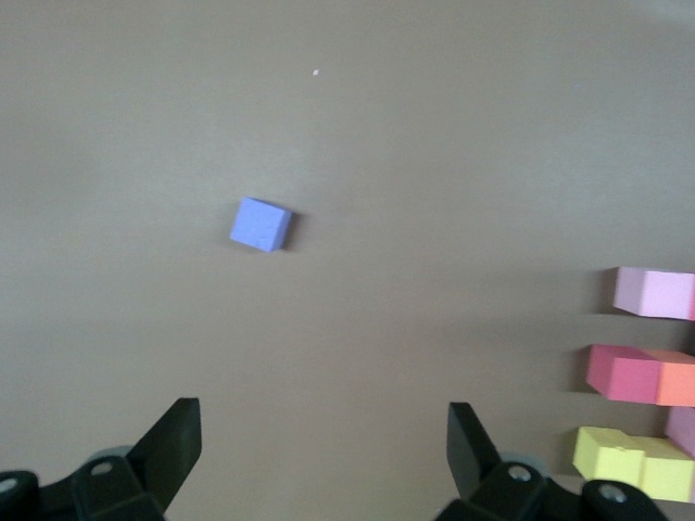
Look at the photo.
Input: How big is the gap between the gripper tips and the purple block at <262, 223>?
Output: About 434 millimeters straight-line.
